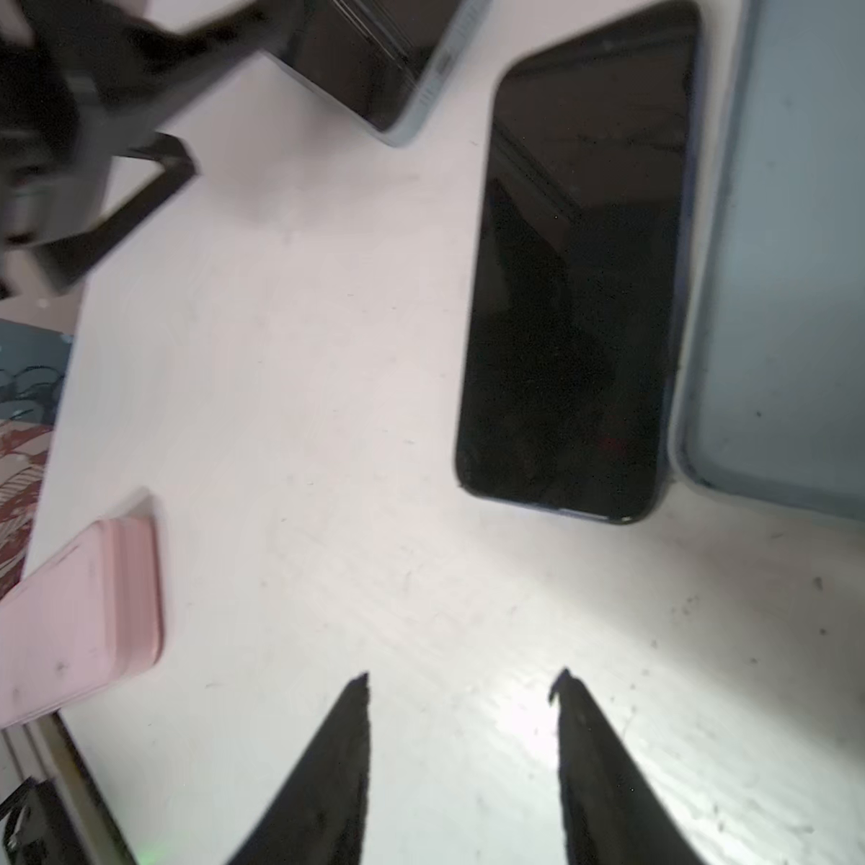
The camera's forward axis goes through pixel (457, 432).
Input: Could you work out the 3D offset from the gripper's fingertips to the small dark phone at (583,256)? Three numbers please, in mm, along the camera axes: x forward, y left, z up.
Output: [59, -38, 101]
